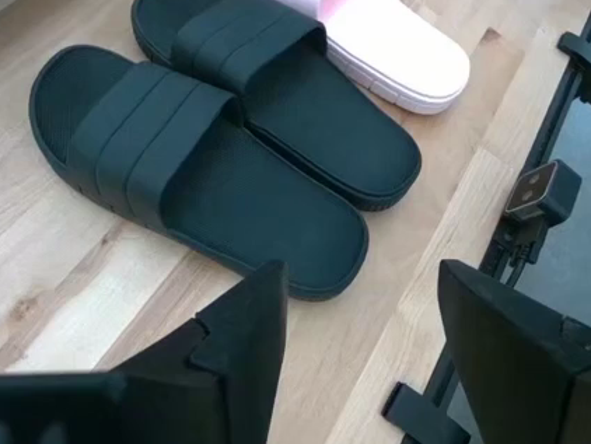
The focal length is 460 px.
Input: Where would you grab the pink slide, its left or right side, to pull it out toward the nearest side edge of the image? Format: JSON
Output: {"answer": "right"}
Input: Which side of centre would the pink slide appear on in a copy of this photo wrongly mirrored left-to-right once, right or left? Format: JSON
Output: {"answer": "left"}
